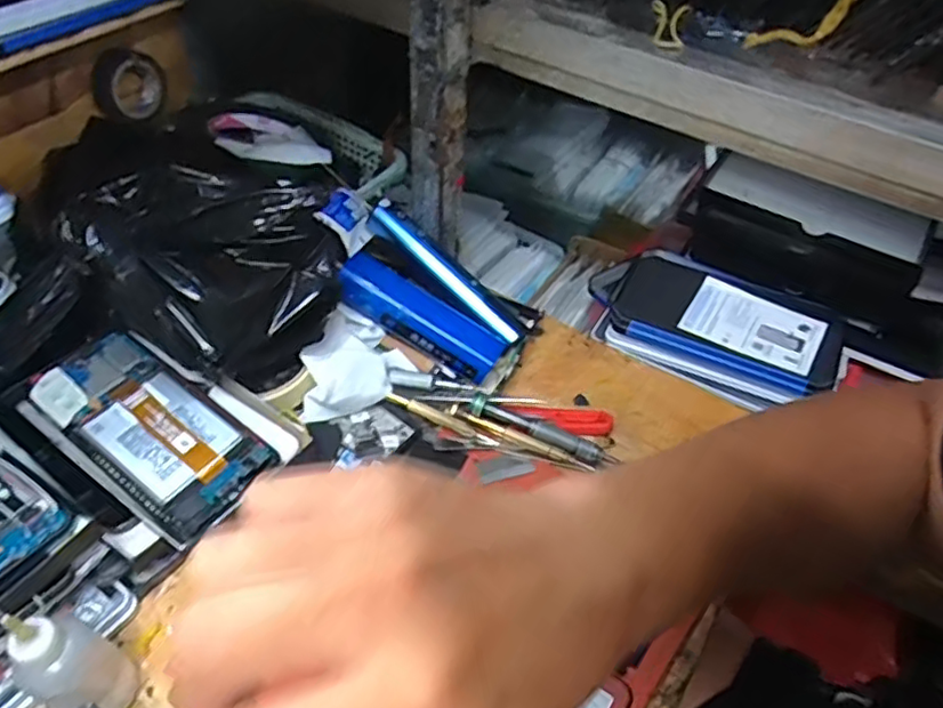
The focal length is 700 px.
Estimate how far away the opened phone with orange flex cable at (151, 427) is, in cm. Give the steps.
Endpoints: (55, 364), (236, 507)
Actual size ~ 14.2 cm
Size in pixels = sqrt((236 - 55)**2 + (507 - 364)**2) = 231 px
Distance from the camera = focal length * actual size / size in pixels = 700 * 14.2 / 231 = 43.0 cm
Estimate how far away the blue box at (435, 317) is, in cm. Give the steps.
Endpoints: (342, 269), (495, 366)
Actual size ~ 13.6 cm
Size in pixels = sqrt((495 - 342)**2 + (366 - 269)**2) = 181 px
Distance from the camera = focal length * actual size / size in pixels = 700 * 13.6 / 181 = 52.6 cm
